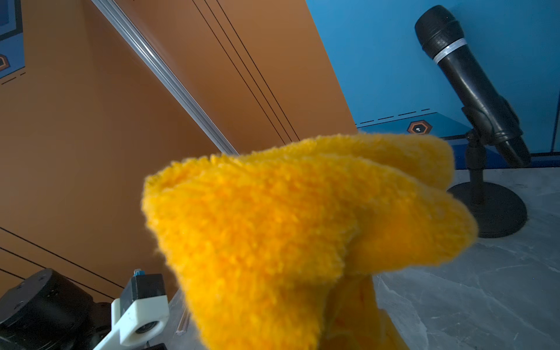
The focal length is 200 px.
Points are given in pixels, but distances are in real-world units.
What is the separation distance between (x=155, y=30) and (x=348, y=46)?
62.6cm

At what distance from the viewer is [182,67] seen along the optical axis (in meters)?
0.716

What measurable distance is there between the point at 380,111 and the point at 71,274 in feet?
3.223

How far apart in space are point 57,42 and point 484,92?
39.68 inches

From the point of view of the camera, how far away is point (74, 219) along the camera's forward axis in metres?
0.605

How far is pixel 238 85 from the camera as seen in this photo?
642 mm

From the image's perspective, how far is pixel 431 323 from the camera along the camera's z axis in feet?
1.035

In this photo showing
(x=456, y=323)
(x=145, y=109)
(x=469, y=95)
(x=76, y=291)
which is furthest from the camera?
(x=145, y=109)

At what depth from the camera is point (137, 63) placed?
0.716 metres

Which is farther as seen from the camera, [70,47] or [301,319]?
[70,47]

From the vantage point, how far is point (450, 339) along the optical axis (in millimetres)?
294

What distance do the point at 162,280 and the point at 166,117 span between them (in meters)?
0.724

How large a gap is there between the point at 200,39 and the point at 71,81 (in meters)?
0.417

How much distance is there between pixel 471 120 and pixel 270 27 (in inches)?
16.62

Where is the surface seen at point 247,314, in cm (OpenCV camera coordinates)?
(-0.6, 3.1, 4.5)

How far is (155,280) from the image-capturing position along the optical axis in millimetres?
201

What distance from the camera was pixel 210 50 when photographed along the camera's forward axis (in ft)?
1.957

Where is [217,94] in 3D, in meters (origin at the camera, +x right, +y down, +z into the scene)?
(-0.211, -0.264, 0.728)

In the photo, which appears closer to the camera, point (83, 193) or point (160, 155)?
point (83, 193)

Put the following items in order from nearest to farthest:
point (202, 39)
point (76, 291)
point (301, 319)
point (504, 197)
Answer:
point (301, 319), point (76, 291), point (504, 197), point (202, 39)

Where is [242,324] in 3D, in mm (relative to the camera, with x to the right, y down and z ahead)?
(-7, 33, 45)

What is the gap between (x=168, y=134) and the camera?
78.7 centimetres

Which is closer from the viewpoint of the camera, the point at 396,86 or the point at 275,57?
the point at 396,86
